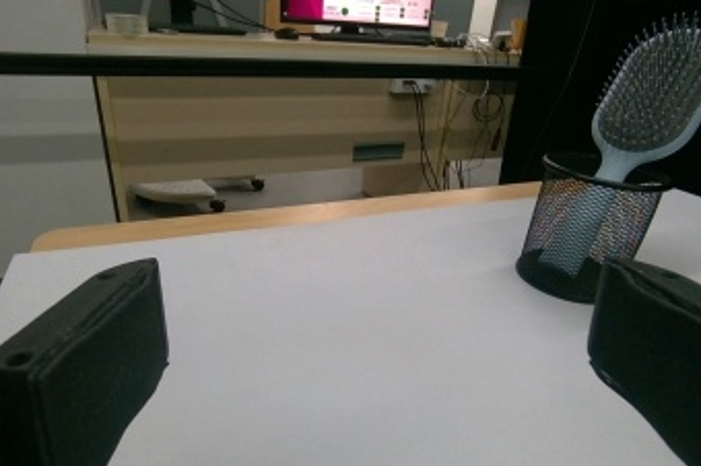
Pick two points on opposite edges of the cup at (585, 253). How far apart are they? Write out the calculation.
Real size: about 9.3 cm
Opposite edges: (574, 299), (604, 181)
Size in the image = sqrt((604 - 574)^2 + (299 - 181)^2) = 122 px
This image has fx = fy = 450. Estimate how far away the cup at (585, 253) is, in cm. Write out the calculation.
Distance from the camera = focal length * real size / size in the image = 450 * 9.3 / 122 = 34.3 cm
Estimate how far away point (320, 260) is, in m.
0.385
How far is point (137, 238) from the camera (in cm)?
44.0
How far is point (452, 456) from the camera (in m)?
0.215
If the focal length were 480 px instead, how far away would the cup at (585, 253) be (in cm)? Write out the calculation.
Distance from the camera = focal length * real size / size in the image = 480 * 9.3 / 122 = 36.6 cm
